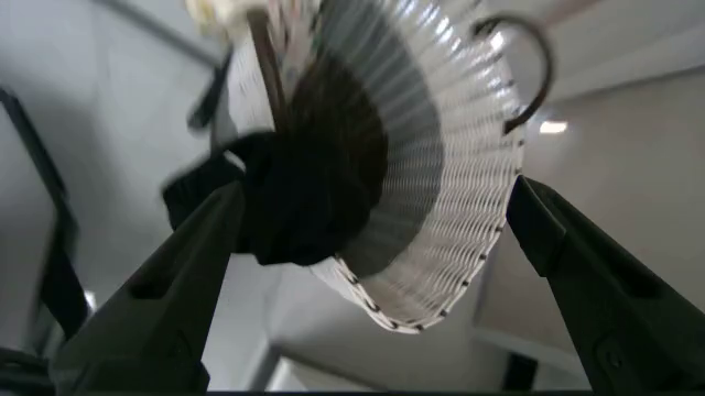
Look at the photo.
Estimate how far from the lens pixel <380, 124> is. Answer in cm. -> Approx. 73 cm.
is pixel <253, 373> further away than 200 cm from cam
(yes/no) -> No.
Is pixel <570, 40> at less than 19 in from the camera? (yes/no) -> No.
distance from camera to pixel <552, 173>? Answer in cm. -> Approx. 108 cm.
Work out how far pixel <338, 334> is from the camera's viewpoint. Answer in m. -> Approx. 0.85 m.
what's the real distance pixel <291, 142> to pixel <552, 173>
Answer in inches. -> Approx. 41 in.
